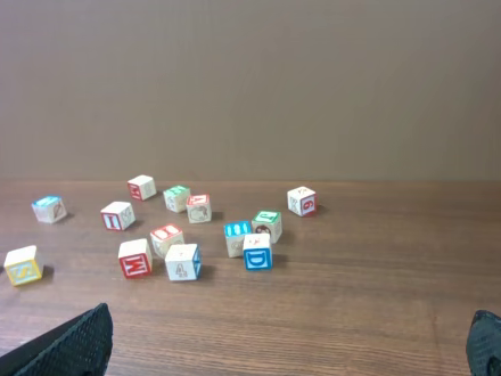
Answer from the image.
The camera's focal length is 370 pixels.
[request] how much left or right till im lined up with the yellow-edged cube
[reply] It's 307 mm to the left.
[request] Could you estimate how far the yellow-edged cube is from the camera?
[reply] 420 mm, roughly.
